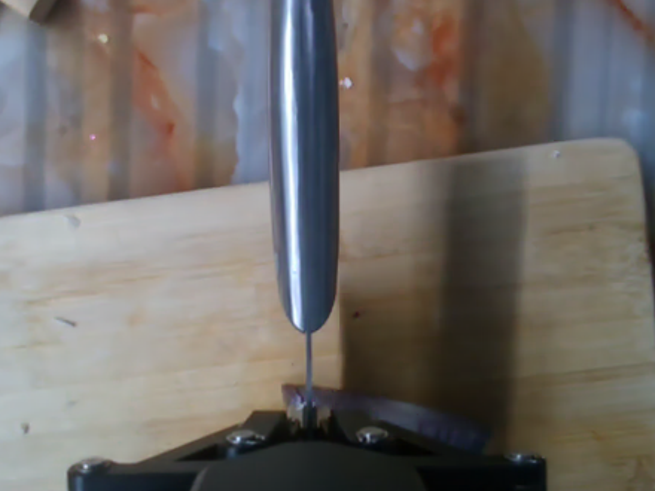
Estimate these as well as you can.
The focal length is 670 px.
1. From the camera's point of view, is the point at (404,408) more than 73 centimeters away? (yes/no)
No.
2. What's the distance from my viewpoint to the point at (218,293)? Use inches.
11.5 inches.
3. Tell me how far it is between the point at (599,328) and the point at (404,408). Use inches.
3.5 inches.
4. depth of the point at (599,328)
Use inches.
11.3 inches.
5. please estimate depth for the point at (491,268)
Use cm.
28.7 centimeters.
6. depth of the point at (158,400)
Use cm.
29.8 centimeters.
